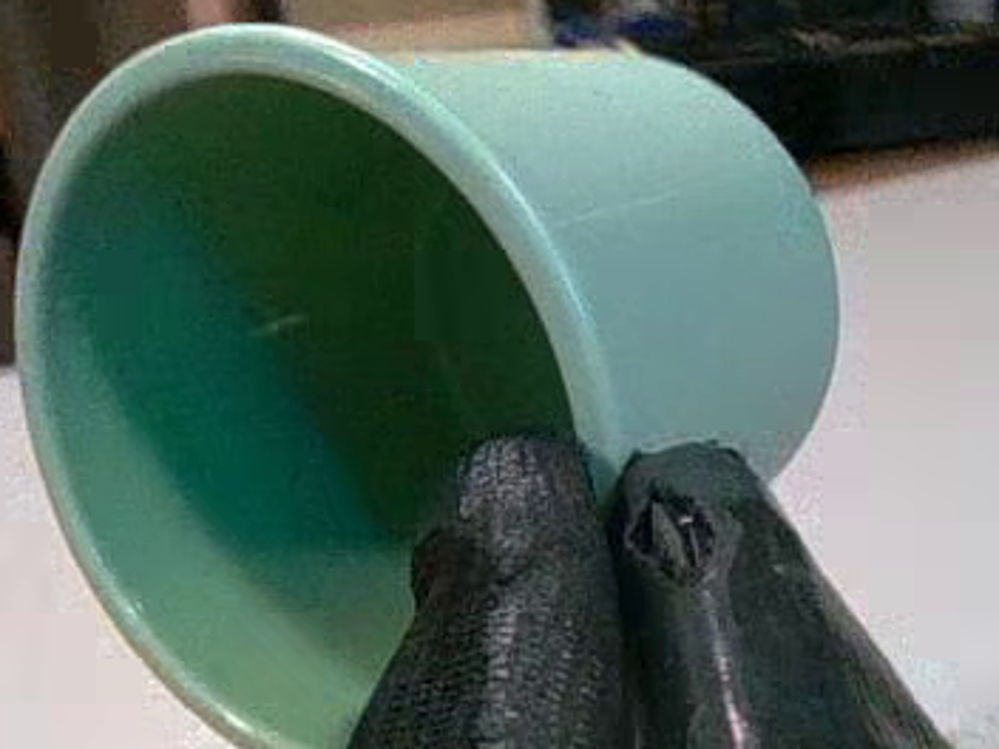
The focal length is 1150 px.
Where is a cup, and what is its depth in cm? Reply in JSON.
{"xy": [319, 265], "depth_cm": 16.5}
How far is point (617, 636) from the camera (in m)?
0.071
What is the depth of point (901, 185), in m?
0.880
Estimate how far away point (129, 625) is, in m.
0.135
